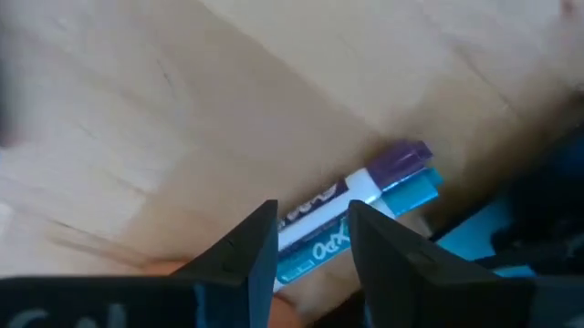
hey which is further back, the blue marker seen at column 407, row 193 or the spot at pixel column 73, row 220 The farther one is the spot at pixel column 73, row 220.
Need to know if the purple-capped marker seen at column 366, row 189 is further from the camera than the spot at pixel column 412, row 279. yep
Estimate the camera's range to the spot at pixel column 296, row 17. I need it in mm. The spot at pixel column 296, row 17 sits about 113 mm away.
